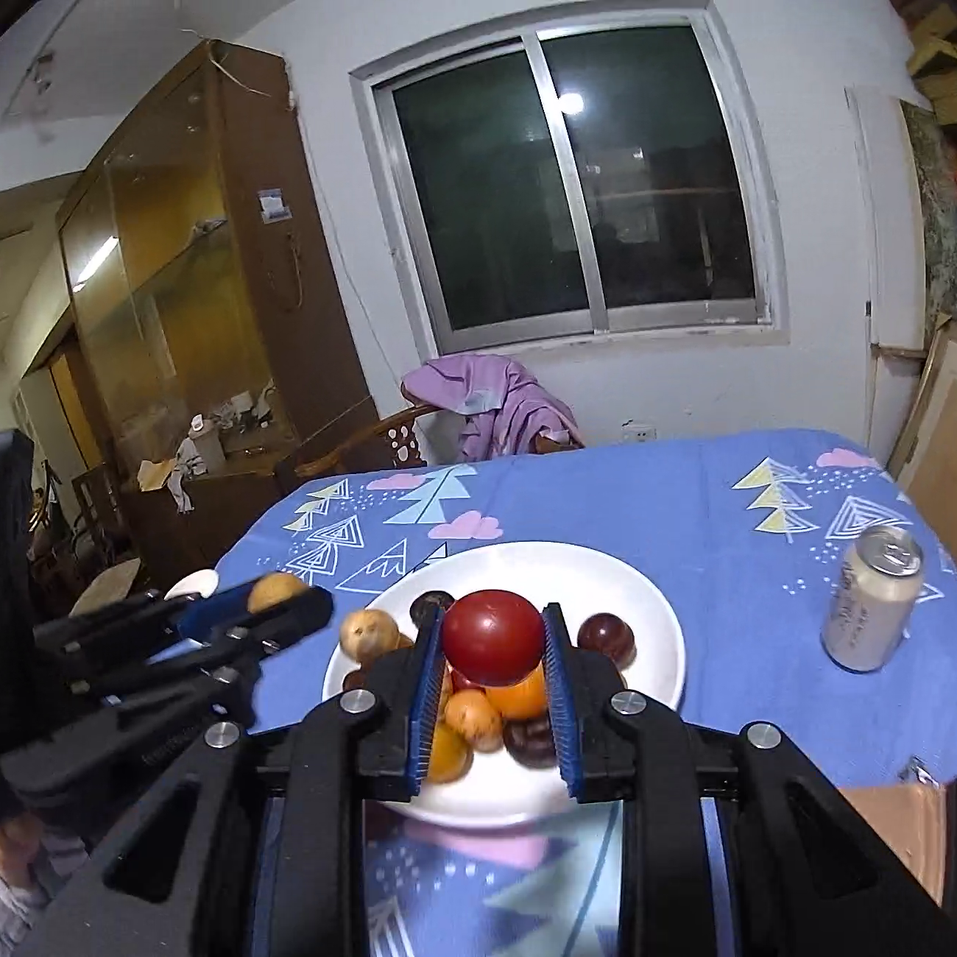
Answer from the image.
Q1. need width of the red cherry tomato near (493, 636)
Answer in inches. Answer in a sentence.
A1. My estimate is 1.0 inches.

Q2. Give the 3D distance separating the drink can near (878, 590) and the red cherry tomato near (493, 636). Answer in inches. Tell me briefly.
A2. ~10.1 inches

